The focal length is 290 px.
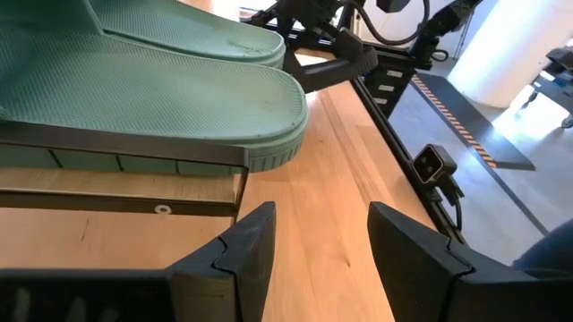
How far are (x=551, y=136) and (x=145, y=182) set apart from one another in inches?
139.60

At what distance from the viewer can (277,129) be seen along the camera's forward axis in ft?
0.385

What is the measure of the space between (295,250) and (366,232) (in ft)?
0.314

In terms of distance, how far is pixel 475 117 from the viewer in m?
2.510

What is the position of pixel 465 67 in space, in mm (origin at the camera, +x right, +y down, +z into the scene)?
(1679, -919, 2740)

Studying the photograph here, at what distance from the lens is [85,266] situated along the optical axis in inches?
9.57

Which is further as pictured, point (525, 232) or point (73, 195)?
point (525, 232)

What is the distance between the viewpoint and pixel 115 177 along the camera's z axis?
0.320ft

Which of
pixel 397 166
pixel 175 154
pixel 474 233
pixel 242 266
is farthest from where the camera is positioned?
pixel 474 233

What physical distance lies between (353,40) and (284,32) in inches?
3.81

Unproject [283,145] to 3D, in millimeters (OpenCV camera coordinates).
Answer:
(-2, -7, 117)

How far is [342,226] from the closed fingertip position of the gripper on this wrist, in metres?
0.247

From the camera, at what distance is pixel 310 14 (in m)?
0.351

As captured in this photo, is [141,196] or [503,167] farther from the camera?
[503,167]

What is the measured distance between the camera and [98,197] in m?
0.097

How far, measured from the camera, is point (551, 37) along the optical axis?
90.23 inches

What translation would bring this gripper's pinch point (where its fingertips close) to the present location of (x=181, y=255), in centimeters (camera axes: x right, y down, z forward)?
(-11.2, 6.7, 16.2)

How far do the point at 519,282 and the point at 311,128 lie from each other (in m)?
0.441

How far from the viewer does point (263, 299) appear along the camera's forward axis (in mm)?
88

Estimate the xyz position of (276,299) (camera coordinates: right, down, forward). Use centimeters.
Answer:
(-1.2, 12.4, 26.4)

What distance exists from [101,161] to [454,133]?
8.136 feet

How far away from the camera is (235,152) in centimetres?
9.6

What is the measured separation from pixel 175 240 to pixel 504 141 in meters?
2.752

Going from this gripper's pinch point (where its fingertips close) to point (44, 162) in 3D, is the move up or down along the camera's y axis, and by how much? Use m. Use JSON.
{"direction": "up", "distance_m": 0.020}

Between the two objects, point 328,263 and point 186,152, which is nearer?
point 186,152

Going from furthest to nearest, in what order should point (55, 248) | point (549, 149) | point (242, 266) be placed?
1. point (549, 149)
2. point (55, 248)
3. point (242, 266)

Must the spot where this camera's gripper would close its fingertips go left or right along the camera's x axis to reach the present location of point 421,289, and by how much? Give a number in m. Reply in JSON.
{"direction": "right", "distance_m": 0.020}
